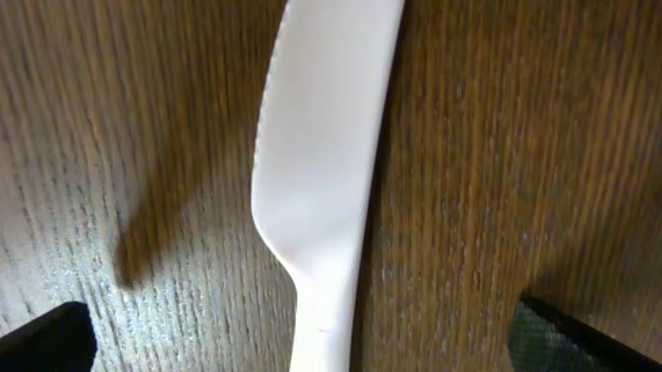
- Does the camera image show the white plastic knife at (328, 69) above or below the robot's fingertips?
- above
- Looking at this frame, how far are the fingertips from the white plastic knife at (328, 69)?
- 5.4 centimeters
